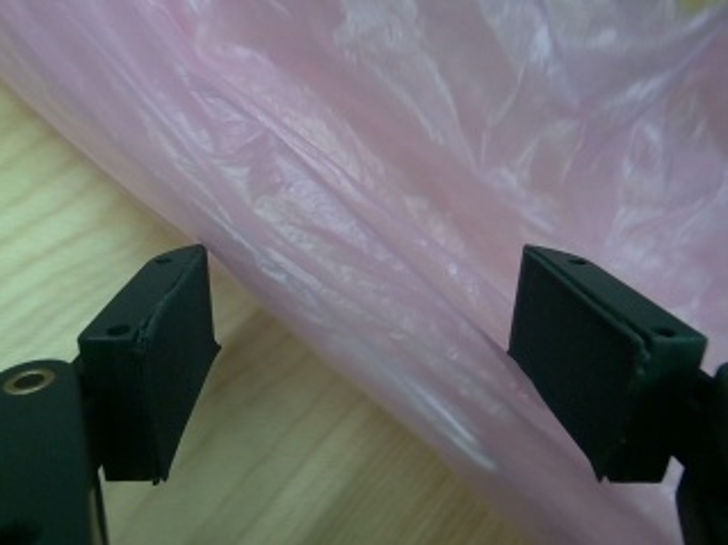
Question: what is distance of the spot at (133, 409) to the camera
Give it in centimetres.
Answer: 6.8 centimetres

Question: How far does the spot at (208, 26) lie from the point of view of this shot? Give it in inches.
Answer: 4.9 inches

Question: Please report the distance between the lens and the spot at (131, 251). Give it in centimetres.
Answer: 12.6 centimetres

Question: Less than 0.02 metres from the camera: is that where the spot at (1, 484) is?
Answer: No

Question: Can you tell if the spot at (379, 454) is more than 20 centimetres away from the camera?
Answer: No

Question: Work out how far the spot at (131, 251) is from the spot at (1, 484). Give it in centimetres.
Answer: 8.8 centimetres

